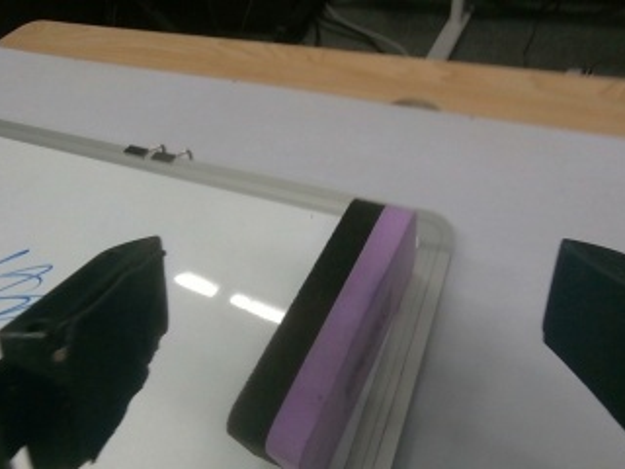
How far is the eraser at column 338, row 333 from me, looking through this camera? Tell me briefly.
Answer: Somewhere near 14.9 cm.
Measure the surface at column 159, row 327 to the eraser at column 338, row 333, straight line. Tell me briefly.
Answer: roughly 7.9 cm
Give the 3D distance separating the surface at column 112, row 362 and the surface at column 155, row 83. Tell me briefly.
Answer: About 37.3 cm, straight-line.
